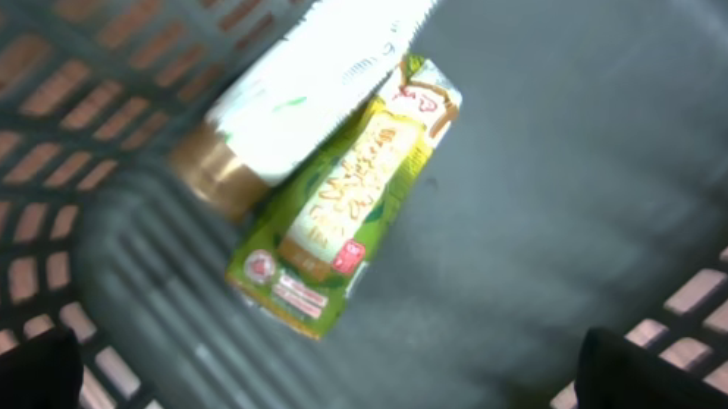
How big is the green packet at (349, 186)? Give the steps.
Physical size ≈ 13.9 cm
Endpoints: (269, 311), (430, 62)
Size in pixels = sqrt((430 - 269)^2 + (311 - 62)^2) = 297 px
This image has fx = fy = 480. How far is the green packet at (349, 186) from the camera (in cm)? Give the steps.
Depth = focal length * physical size / size in pixels = 480 * 13.9 / 297 = 22.5 cm
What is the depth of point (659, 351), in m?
0.21
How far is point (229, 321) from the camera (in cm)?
25.5
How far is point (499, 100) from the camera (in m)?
0.25
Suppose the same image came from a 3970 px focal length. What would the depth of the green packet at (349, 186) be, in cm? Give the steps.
Depth = focal length * physical size / size in pixels = 3970 * 13.9 / 297 = 185.8 cm
